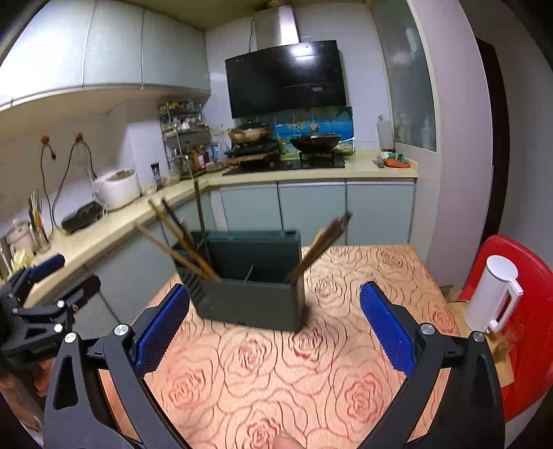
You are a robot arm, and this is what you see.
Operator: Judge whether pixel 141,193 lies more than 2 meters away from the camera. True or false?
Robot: False
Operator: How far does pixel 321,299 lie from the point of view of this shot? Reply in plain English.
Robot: Estimated at 0.399 meters.
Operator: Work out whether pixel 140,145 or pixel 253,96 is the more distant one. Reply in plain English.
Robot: It's pixel 253,96.
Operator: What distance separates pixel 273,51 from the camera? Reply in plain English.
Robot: Close to 1.137 meters.
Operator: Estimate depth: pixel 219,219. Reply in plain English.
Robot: The camera is 1.340 meters from pixel 219,219.
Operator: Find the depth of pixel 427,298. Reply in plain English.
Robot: Estimated at 0.330 meters.
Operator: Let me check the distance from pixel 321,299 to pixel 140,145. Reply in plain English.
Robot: Approximately 1.366 meters.
